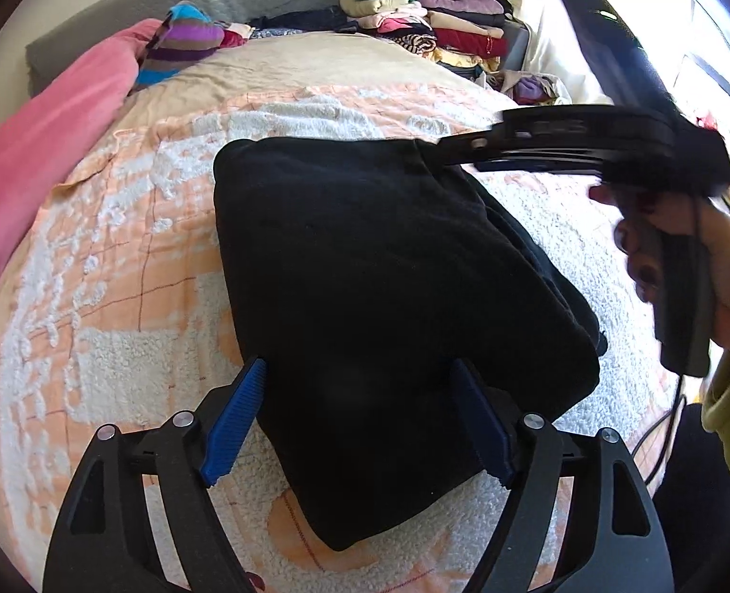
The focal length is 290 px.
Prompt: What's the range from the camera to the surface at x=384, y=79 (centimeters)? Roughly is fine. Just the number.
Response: 52

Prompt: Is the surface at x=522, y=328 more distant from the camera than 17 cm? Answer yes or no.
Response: No.

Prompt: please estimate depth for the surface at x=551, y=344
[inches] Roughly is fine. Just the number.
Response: 5

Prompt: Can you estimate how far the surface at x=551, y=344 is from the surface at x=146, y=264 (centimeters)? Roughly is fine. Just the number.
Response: 28

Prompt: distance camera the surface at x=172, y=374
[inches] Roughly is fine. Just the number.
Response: 6

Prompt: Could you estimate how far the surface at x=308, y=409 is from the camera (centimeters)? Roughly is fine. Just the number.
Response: 11

